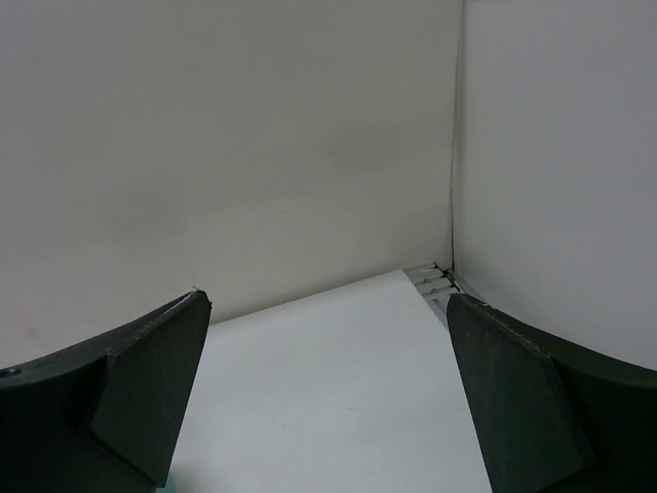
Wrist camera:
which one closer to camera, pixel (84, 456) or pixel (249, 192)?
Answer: Should be pixel (84, 456).
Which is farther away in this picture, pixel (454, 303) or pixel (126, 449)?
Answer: Pixel (454, 303), by depth.
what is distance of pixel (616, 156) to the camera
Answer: About 386 millimeters.
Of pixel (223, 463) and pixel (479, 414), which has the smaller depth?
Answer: Pixel (479, 414) sits closer.
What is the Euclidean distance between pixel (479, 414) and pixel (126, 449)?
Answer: ~94 millimeters
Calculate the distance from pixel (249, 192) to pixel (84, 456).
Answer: Just about 536 millimeters.
